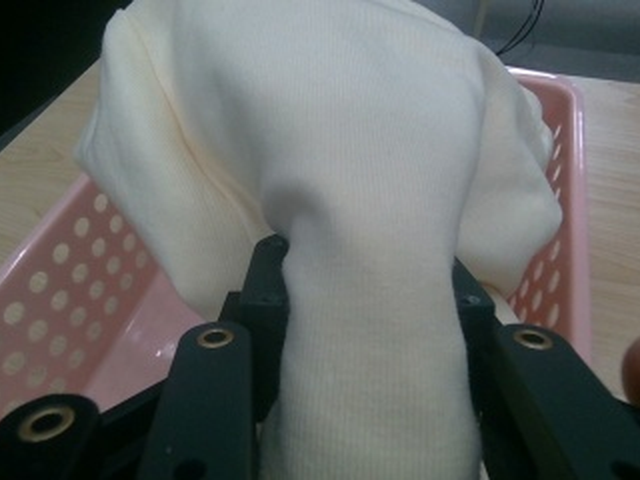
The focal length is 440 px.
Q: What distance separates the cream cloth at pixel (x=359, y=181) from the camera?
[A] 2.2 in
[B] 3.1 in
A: B
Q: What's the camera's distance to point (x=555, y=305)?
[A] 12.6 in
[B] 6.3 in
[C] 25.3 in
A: B
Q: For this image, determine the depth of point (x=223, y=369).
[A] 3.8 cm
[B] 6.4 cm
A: B
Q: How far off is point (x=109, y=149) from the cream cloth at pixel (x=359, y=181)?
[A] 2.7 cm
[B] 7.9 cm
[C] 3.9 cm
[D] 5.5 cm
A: B
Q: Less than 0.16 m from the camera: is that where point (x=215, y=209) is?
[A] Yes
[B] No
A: A
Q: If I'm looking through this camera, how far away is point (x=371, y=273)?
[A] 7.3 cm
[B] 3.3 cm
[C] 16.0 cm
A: A
